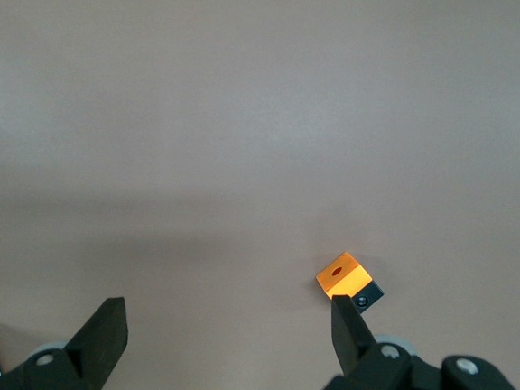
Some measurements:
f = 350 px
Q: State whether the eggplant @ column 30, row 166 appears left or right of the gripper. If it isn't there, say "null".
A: null
Q: Is the gap between the fingertips and the orange cube @ column 343, row 273 smaller than 0.9 metres? If it isn't there, say "null".
A: yep
